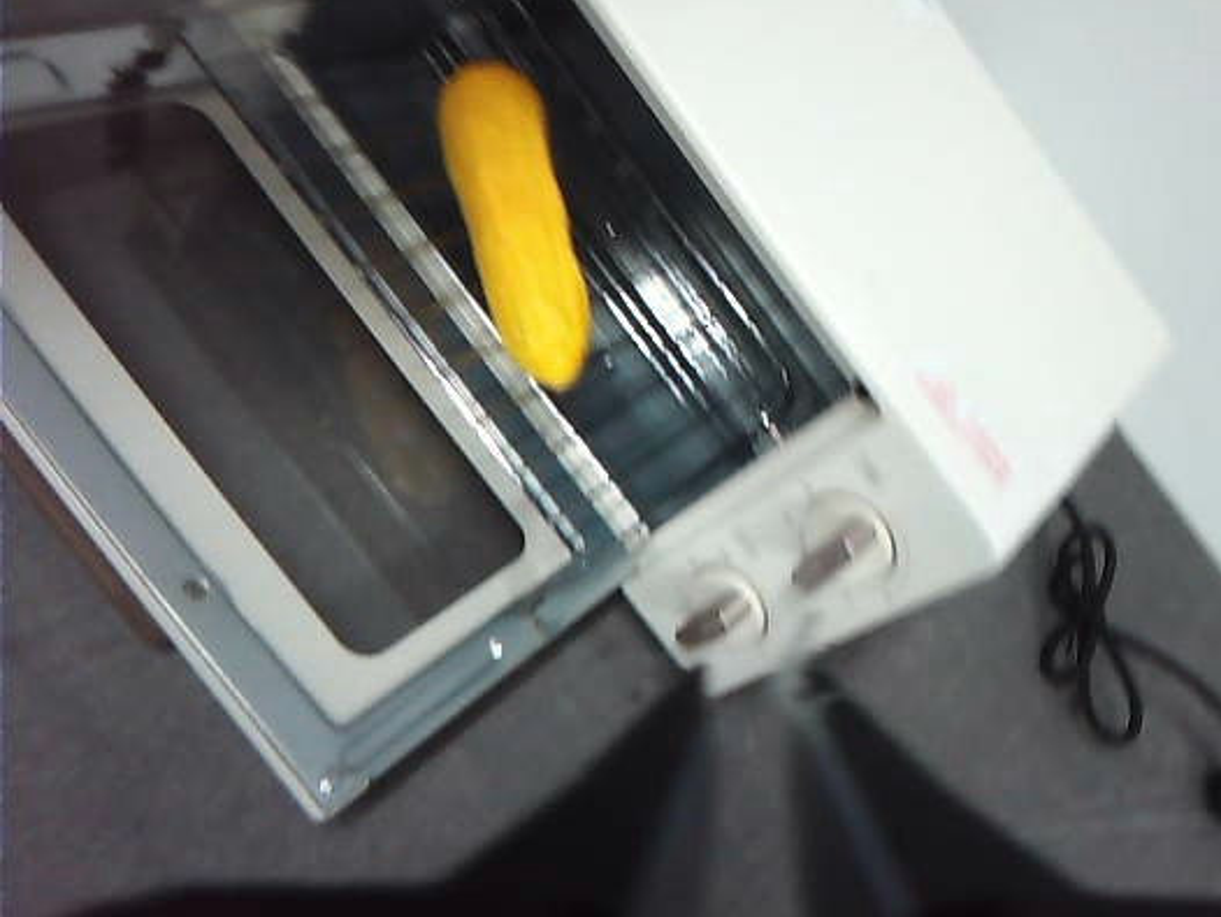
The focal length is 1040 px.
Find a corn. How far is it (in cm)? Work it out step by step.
Position in the image: (516, 219)
Edges: (476, 60), (556, 389)
Apparent size = sqrt((556 - 476)^2 + (389 - 60)^2) = 339 px
True size ≈ 12.9 cm
Depth = focal length * true size / apparent size = 1040 * 12.9 / 339 = 39.6 cm
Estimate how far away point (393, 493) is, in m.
0.440
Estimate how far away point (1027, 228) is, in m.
0.437
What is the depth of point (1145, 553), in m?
0.797
